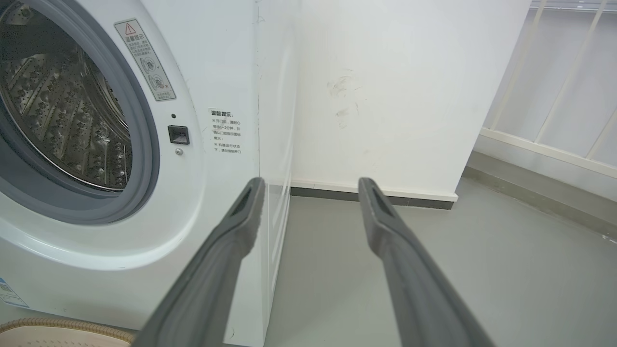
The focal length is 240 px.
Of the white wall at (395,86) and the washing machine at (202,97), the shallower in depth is the washing machine.
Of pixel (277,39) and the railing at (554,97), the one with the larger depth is the railing at (554,97).
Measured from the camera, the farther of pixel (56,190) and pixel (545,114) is pixel (545,114).
